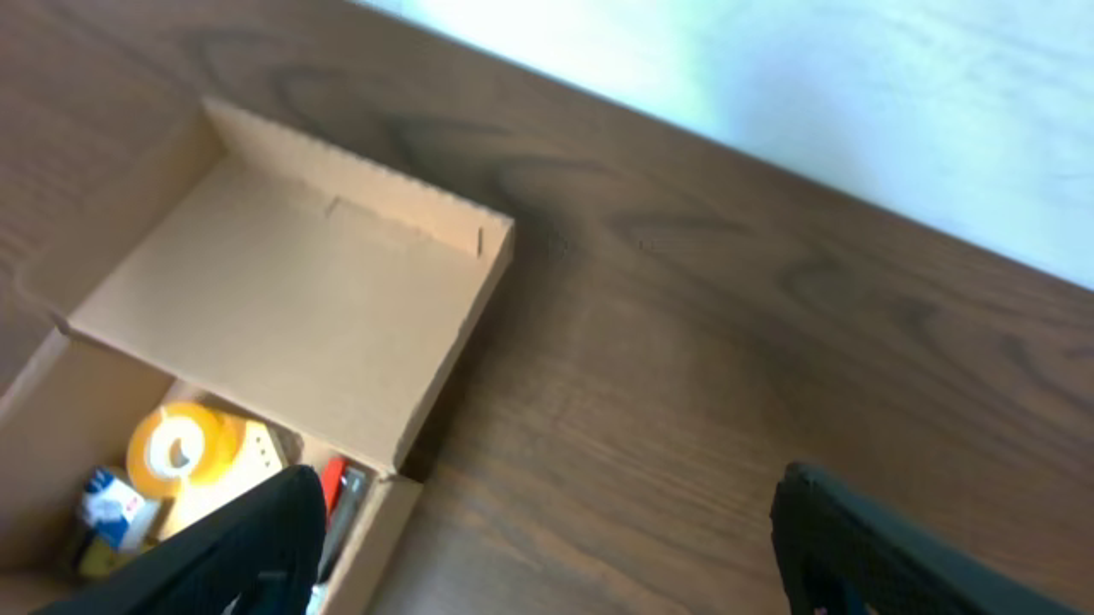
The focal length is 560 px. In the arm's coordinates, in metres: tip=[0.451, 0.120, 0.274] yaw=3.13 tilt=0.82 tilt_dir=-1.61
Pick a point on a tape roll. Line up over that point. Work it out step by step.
Tape roll: at (183, 443)
Going straight down, the gripper lands at: (527, 525)
Offset right in the picture ≈ -0.208 m
Offset up in the picture ≈ 0.042 m
Picture right, in the arm's axes = (cos(yaw), sin(yaw)) = (cos(3.13), sin(3.13)) = (-1.000, 0.012)
Picture up, in the arm's axes = (-sin(yaw), cos(yaw)) = (-0.012, -1.000)
Move = offset right × picture right + offset up × picture up = -0.208 × (-1.000, 0.012) + 0.042 × (-0.012, -1.000) = (0.207, -0.044) m
New position = tip + move = (0.451, 0.120) + (0.207, -0.044) = (0.658, 0.076) m
Distance to move = √(0.207² + (-0.044)²) = 0.212 m
Already lined up (within 0.02 m)? 0.212 ≥ 0.02, so no
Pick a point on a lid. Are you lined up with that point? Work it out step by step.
Lid: at (276, 267)
Going straight down, the gripper lands at: (527, 525)
Offset right in the picture ≈ -0.145 m
Offset up in the picture ≈ 0.131 m
Picture right, in the arm's axes = (cos(yaw), sin(yaw)) = (cos(3.13), sin(3.13)) = (-1.000, 0.012)
Picture up, in the arm's axes = (-sin(yaw), cos(yaw)) = (-0.012, -1.000)
Move = offset right × picture right + offset up × picture up = -0.145 × (-1.000, 0.012) + 0.131 × (-0.012, -1.000) = (0.143, -0.133) m
New position = tip + move = (0.451, 0.120) + (0.143, -0.133) = (0.594, -0.013) m
Distance to move = √(0.143² + (-0.133)²) = 0.195 m
Lined up (within 0.02 m)? 0.195 ≥ 0.02, so no
